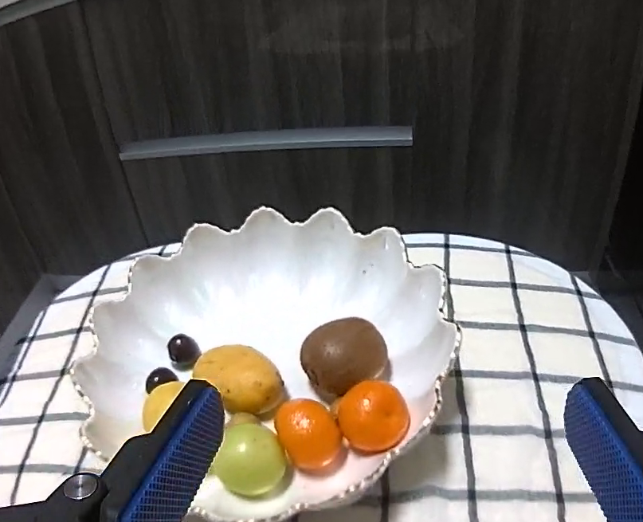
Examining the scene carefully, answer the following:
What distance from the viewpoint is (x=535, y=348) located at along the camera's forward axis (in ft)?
1.23

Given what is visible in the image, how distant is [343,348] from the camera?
33.6cm

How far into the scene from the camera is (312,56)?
2.534 feet

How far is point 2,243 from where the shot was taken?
1039 mm

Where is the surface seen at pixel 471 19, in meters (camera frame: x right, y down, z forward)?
(0.229, -0.387, 0.688)

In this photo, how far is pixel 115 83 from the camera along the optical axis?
84.0 cm

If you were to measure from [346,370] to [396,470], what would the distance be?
7.8 cm

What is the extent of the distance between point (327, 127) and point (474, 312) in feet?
1.76

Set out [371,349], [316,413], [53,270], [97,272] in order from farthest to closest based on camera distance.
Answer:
[53,270]
[97,272]
[371,349]
[316,413]

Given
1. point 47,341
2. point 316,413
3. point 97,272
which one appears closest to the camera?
point 316,413

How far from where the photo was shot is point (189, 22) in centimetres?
75.2

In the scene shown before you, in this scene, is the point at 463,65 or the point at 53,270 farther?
the point at 53,270

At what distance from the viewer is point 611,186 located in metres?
0.83

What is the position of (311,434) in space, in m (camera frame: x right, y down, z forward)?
(-0.008, 0.109, 0.296)

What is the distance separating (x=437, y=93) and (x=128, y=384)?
2.183 feet

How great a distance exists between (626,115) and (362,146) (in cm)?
49.3

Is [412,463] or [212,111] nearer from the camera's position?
[412,463]

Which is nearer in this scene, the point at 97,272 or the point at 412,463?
the point at 412,463

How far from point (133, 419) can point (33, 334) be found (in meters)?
0.20

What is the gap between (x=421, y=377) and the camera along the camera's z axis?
333 millimetres

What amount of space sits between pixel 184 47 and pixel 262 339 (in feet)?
1.98

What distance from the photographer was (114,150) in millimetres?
934

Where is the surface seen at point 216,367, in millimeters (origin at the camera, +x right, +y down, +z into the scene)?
(-79, 78, 353)
